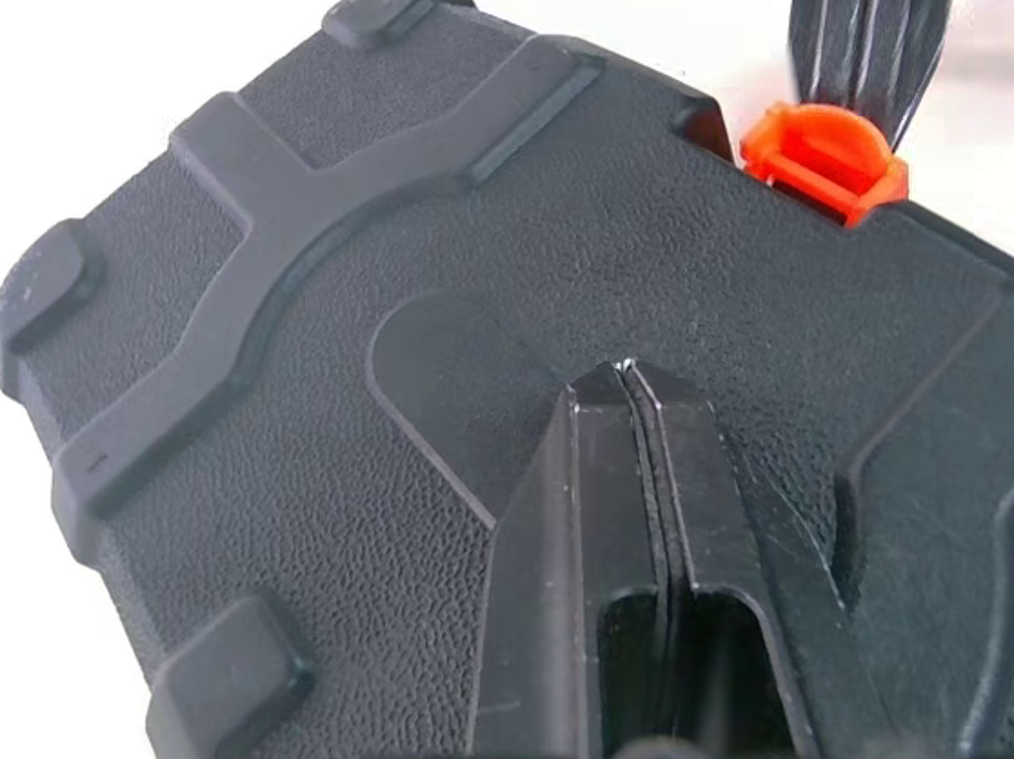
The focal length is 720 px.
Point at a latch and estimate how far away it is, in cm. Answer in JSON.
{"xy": [822, 155], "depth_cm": 12.5}
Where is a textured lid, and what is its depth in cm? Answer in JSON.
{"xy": [442, 240], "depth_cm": 14.0}
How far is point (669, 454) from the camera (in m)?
0.07
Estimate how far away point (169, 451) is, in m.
0.13
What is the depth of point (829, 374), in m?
0.11
